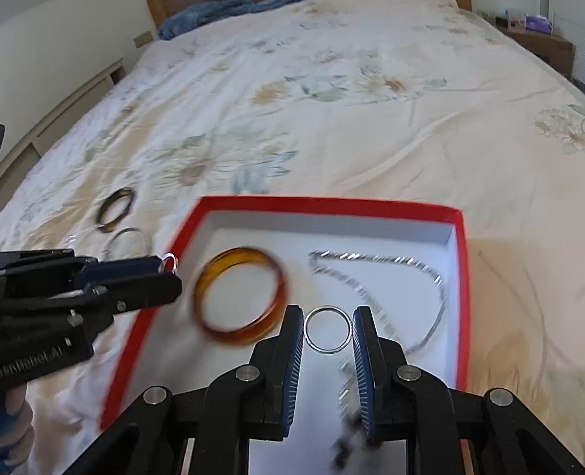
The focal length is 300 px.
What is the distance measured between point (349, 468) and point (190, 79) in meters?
0.820

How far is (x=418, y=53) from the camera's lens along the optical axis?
477mm

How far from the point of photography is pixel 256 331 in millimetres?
198

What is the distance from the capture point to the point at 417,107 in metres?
0.319

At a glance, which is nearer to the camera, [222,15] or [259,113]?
[259,113]

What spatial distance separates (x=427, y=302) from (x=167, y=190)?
0.309 metres

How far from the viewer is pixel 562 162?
0.646 feet

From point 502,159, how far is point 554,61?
1461 millimetres

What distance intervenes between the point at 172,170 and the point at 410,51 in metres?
0.500

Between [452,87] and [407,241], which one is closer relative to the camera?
[407,241]

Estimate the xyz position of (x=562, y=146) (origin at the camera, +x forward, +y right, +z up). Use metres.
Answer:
(0.208, 0.270, 0.095)

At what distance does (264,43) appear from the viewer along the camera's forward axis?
29.80 inches

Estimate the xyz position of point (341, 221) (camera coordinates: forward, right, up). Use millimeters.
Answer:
(222, 36, 12)

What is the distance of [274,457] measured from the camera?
0.146 m

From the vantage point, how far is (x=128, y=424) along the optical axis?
0.055 m

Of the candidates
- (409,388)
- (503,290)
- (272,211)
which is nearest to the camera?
(409,388)

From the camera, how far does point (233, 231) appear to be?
26.3 centimetres
